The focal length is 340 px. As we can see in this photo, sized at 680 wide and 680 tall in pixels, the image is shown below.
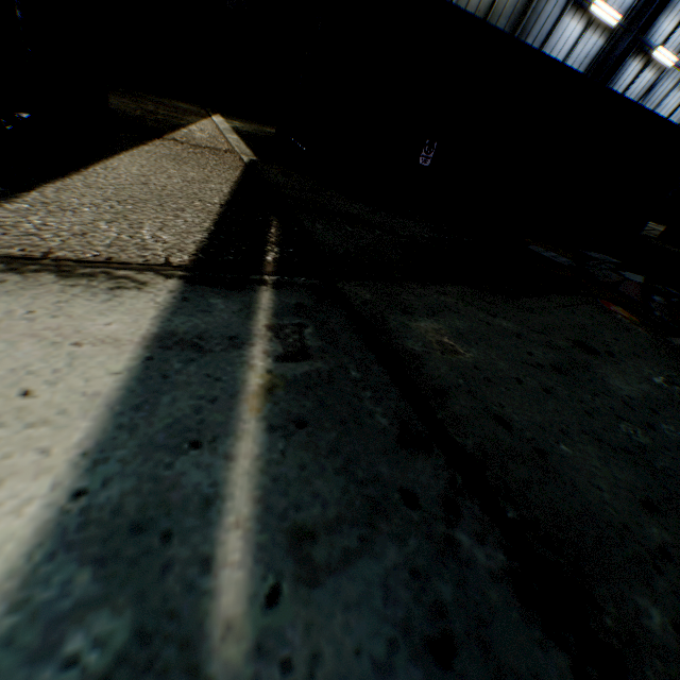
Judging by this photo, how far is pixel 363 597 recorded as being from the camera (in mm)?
1065

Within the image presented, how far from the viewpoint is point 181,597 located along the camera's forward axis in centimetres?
95

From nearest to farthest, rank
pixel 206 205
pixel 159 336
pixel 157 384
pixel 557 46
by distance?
1. pixel 157 384
2. pixel 159 336
3. pixel 206 205
4. pixel 557 46

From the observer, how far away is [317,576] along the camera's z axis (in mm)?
1079

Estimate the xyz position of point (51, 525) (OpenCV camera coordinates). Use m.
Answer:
(-0.86, 0.55, 1.01)

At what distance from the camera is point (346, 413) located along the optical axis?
65.8 inches

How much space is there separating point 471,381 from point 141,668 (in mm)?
1955

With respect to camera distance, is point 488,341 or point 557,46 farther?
point 557,46

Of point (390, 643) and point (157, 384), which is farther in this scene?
point (157, 384)

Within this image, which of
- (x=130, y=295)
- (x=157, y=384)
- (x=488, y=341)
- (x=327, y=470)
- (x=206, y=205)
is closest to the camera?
(x=327, y=470)

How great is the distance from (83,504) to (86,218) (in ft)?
7.86

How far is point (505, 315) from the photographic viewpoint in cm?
320

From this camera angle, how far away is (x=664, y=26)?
43.9 feet

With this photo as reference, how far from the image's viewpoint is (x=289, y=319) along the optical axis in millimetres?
2209

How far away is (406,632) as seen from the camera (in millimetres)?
1021

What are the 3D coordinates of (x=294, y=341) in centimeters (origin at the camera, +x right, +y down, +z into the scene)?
(-27, 1, 203)

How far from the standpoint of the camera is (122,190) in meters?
3.24

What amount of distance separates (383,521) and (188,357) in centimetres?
117

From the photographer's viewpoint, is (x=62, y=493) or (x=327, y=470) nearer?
(x=62, y=493)

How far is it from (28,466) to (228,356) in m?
0.87

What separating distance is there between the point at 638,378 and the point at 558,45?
16.0 meters

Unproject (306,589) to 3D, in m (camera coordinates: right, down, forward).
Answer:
(-0.10, 0.77, 1.04)

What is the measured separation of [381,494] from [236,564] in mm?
588
